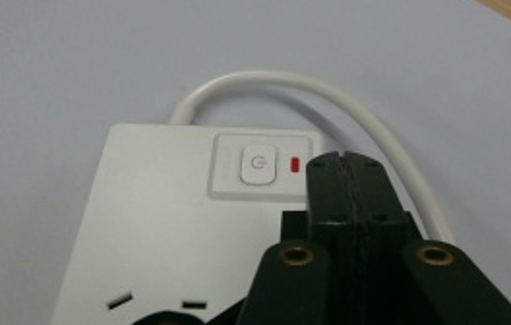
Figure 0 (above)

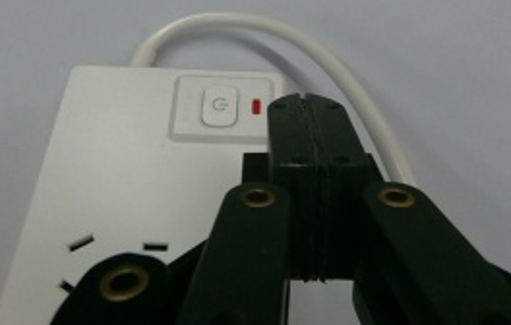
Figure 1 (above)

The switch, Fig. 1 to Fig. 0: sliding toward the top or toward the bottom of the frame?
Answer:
toward the bottom
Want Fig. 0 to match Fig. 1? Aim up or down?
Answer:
down
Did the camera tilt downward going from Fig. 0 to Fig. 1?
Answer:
yes
